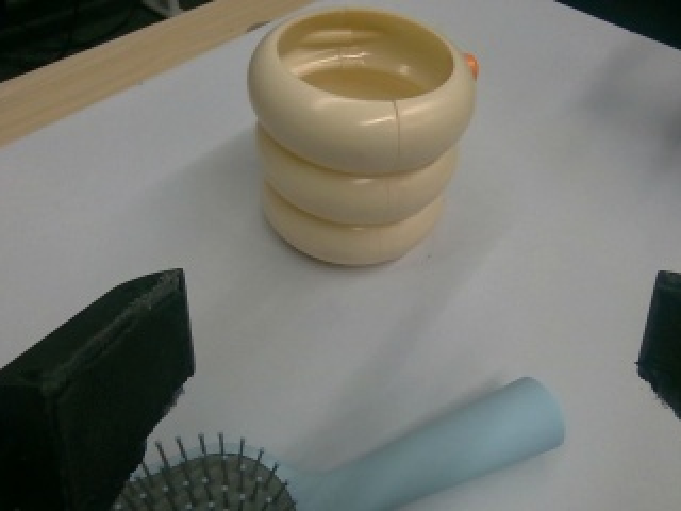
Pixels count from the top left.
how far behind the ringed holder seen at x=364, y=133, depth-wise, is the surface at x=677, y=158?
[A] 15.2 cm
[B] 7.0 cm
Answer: [A] 15.2 cm
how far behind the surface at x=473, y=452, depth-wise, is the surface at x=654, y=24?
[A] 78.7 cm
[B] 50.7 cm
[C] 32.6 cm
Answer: [C] 32.6 cm
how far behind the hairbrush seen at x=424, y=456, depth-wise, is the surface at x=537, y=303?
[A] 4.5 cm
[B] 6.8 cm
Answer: [B] 6.8 cm
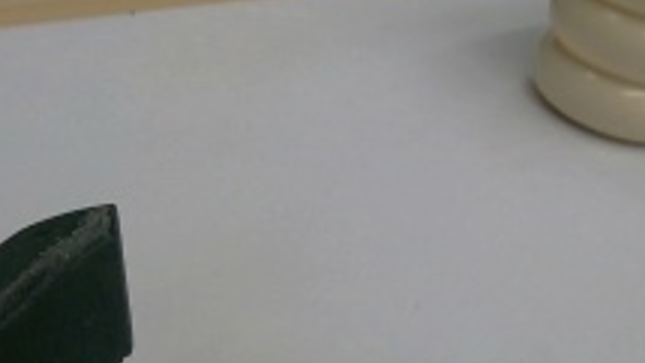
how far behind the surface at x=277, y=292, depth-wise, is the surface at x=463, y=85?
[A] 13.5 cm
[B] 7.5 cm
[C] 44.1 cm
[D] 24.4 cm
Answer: [A] 13.5 cm
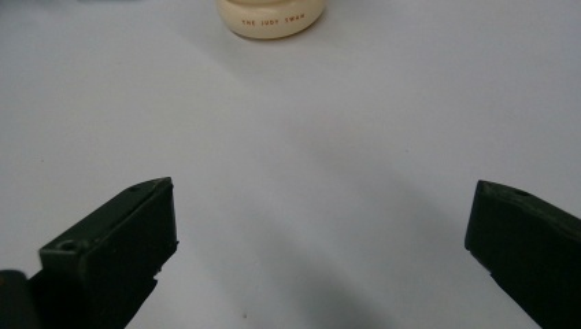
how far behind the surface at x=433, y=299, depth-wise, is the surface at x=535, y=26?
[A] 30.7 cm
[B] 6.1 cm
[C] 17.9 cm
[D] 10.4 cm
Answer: [D] 10.4 cm
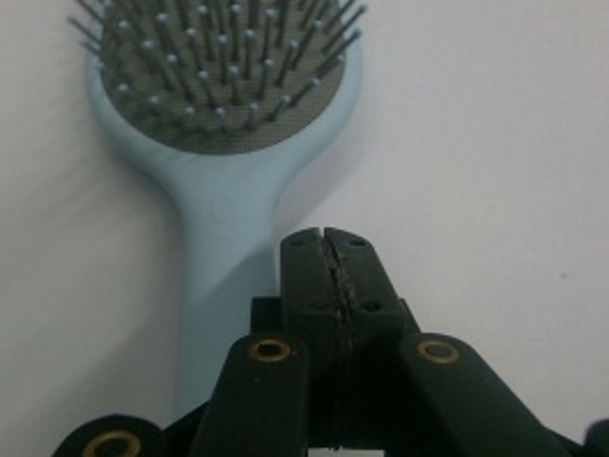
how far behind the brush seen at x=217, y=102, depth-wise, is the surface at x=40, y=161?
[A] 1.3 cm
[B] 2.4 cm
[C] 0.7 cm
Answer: [B] 2.4 cm
